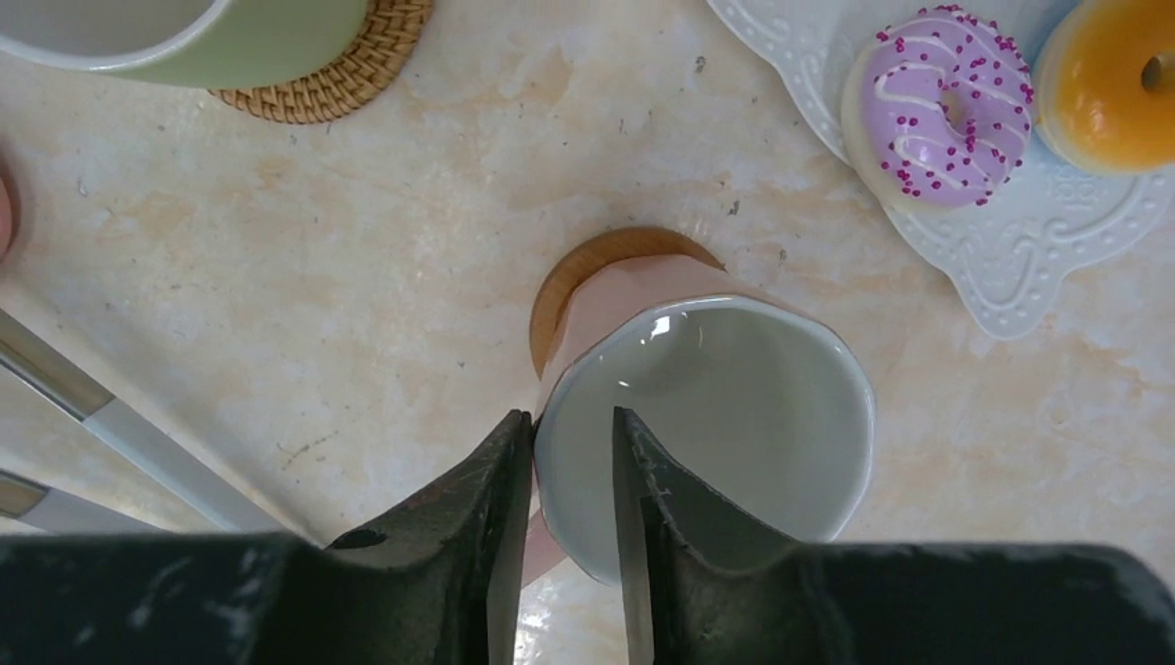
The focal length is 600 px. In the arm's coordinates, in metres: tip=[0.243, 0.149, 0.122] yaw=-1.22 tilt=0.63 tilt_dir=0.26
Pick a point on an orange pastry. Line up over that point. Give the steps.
Orange pastry: pixel (1103, 75)
Spot straight below the gripper: (572, 417)
Offset right in the picture ≈ 0.186 m
Offset up in the picture ≈ 0.095 m
Picture right, in the arm's axes = (cos(yaw), sin(yaw)) = (cos(-1.22), sin(-1.22)) = (0.344, -0.939)
Picture up, in the arm's axes = (-sin(yaw), cos(yaw)) = (0.939, 0.344)
Move = offset right × picture right + offset up × picture up = 0.186 × (0.344, -0.939) + 0.095 × (0.939, 0.344) = (0.153, -0.142) m
Goal = tip + move = (0.243, 0.149) + (0.153, -0.142) = (0.396, 0.007) m
Distance to move = √(0.153² + (-0.142)²) = 0.209 m
Lined up to begin with (within 0.02 m)? 0.209 ≥ 0.02, so no
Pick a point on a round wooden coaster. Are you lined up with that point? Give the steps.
Round wooden coaster: pixel (625, 243)
Spot straight below the gripper: (572, 417)
Offset right in the picture ≈ 0.025 m
Offset up in the picture ≈ 0.034 m
Picture right, in the arm's axes = (cos(yaw), sin(yaw)) = (cos(-1.22), sin(-1.22)) = (0.344, -0.939)
Picture up, in the arm's axes = (-sin(yaw), cos(yaw)) = (0.939, 0.344)
Move = offset right × picture right + offset up × picture up = 0.025 × (0.344, -0.939) + 0.034 × (0.939, 0.344) = (0.041, -0.012) m
Goal = tip + move = (0.243, 0.149) + (0.041, -0.012) = (0.284, 0.137) m
Distance to move = √(0.041² + (-0.012)²) = 0.043 m
Lined up (within 0.02 m)? 0.043 ≥ 0.02, so no
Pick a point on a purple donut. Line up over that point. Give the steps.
Purple donut: pixel (944, 82)
Spot straight below the gripper: (572, 417)
Offset right in the picture ≈ 0.125 m
Offset up in the picture ≈ 0.091 m
Picture right, in the arm's axes = (cos(yaw), sin(yaw)) = (cos(-1.22), sin(-1.22)) = (0.344, -0.939)
Picture up, in the arm's axes = (-sin(yaw), cos(yaw)) = (0.939, 0.344)
Move = offset right × picture right + offset up × picture up = 0.125 × (0.344, -0.939) + 0.091 × (0.939, 0.344) = (0.128, -0.086) m
Goal = tip + move = (0.243, 0.149) + (0.128, -0.086) = (0.371, 0.063) m
Distance to move = √(0.128² + (-0.086)²) = 0.154 m
Lined up to begin with (within 0.02 m)? 0.154 ≥ 0.02, so no
